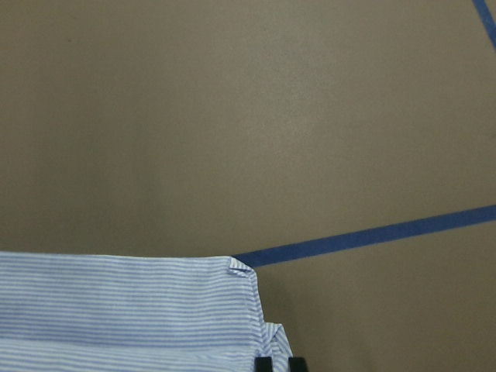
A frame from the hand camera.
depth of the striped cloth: 0.204 m
